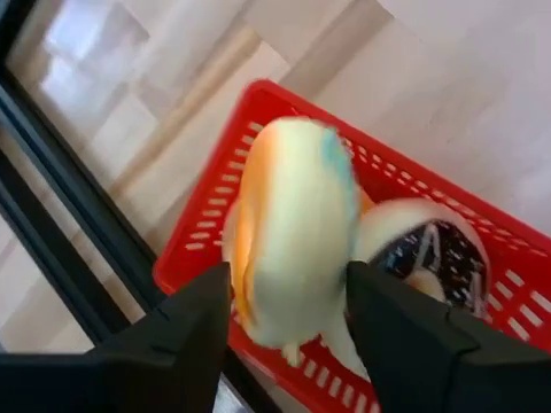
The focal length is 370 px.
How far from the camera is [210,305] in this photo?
7.6 centimetres

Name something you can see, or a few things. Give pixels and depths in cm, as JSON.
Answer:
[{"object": "basket", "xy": [230, 172], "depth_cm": 17.7}]

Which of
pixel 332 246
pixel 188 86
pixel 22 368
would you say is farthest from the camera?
pixel 188 86

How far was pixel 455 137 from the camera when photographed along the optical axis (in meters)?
0.190

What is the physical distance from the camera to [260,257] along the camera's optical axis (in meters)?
0.109

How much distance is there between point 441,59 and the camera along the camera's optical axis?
0.617ft

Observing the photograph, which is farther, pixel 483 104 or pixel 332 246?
pixel 483 104

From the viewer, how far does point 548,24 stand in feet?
0.569

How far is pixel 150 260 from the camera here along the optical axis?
24.5 cm

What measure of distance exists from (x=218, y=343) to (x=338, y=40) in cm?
17.5

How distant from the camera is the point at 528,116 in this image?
17.9 cm

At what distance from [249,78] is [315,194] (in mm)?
132

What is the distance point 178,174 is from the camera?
0.242 meters

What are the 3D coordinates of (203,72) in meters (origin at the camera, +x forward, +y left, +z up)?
(0.229, 0.045, 0.083)

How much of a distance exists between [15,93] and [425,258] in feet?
0.983

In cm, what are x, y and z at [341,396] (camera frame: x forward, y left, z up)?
(18.0, -3.2, -9.2)

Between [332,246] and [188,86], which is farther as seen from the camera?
[188,86]

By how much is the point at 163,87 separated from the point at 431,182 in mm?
175
